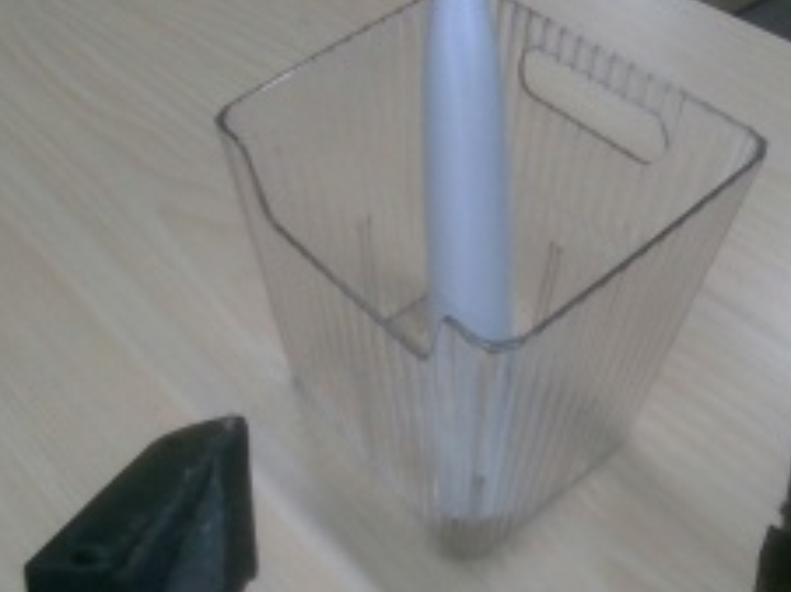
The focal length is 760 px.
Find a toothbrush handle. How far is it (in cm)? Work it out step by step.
Pixel: (470, 162)
Endpoints: (425, 164), (509, 164)
Size in pixels = 509 - 425 = 84 px
Physical size: about 2.3 cm
Depth = focal length * physical size / size in pixels = 760 * 2.3 / 84 = 20.8 cm
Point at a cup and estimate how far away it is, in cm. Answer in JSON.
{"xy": [355, 320], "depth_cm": 18.9}
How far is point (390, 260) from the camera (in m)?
0.273
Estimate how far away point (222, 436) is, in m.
0.090
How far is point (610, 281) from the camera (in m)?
0.158
